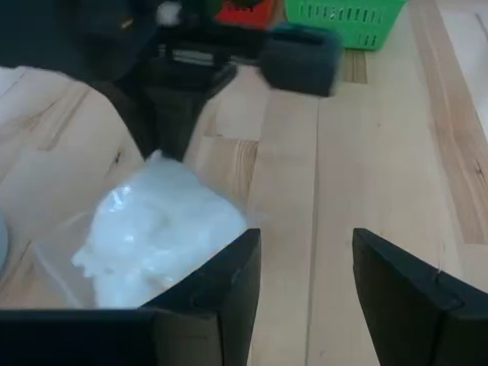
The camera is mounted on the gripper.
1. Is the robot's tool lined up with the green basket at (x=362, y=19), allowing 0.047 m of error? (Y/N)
N
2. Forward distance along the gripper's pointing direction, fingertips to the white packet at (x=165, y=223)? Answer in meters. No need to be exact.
around 0.05 m
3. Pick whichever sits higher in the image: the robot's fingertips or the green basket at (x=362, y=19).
the green basket at (x=362, y=19)
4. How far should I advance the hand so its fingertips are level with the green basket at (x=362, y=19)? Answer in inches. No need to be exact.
around 9 in
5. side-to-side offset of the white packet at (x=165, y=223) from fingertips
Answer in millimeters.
left by 68 mm
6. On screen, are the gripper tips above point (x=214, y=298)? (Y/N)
Y
